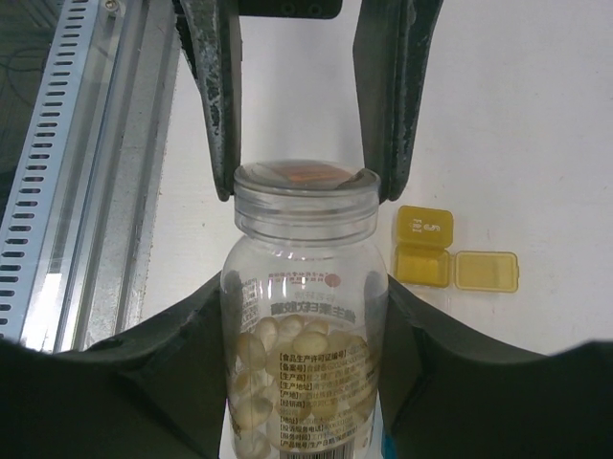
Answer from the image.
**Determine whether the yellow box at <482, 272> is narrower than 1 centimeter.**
no

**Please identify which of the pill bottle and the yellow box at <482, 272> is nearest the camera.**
the pill bottle

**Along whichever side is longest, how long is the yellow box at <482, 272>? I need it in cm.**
4.2 centimeters

